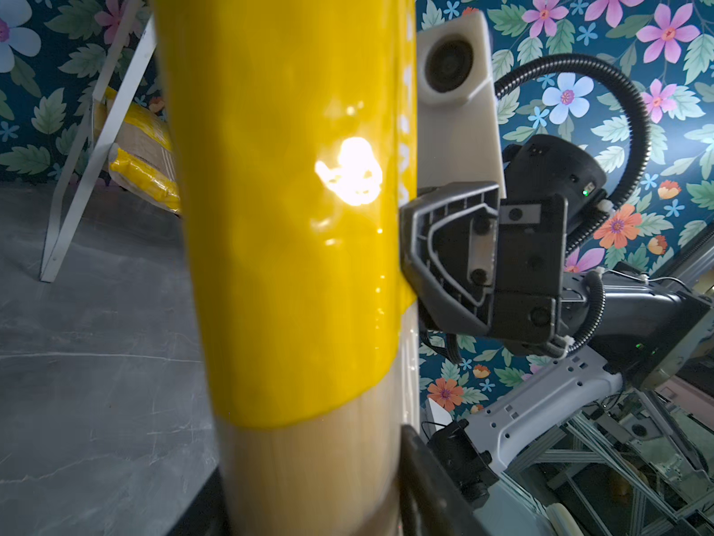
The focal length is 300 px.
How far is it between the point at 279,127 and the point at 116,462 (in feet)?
1.121

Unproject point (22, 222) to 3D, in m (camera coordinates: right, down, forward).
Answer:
(-0.447, -0.058, 0.359)

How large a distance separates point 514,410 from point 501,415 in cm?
1.8

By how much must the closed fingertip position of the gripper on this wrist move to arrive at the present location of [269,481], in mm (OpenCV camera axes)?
(-6, -16, -41)

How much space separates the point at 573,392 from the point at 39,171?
0.843m

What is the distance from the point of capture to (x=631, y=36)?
1.962 feet

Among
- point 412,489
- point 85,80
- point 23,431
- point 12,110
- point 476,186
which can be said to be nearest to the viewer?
point 412,489

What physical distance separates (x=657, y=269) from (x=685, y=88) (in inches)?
12.54

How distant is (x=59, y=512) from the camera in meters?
0.200

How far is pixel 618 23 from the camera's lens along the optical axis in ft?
1.951

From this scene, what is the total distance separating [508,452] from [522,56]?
65.5cm

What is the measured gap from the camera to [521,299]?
0.145 metres

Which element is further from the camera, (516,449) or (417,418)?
(516,449)

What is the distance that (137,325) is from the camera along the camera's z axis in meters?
0.368

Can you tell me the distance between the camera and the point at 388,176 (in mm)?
61

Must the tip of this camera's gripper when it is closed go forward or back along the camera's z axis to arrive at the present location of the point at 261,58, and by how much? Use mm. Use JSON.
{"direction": "back", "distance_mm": 52}

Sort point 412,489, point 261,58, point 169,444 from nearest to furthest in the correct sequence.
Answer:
point 261,58, point 412,489, point 169,444

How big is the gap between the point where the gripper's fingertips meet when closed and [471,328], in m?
0.082

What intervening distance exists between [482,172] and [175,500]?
13.92 inches

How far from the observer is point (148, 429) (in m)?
0.287

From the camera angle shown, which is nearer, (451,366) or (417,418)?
(417,418)

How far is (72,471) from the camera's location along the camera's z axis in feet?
0.729

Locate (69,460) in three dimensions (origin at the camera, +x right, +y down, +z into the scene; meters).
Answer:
(-0.240, 0.150, 0.225)

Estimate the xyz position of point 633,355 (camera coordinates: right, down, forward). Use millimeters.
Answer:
(314, 93, 371)

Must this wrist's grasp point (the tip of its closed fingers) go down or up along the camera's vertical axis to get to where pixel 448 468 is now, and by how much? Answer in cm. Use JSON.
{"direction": "down", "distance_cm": 20.3}

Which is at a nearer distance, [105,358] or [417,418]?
[417,418]

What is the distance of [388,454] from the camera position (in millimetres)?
67
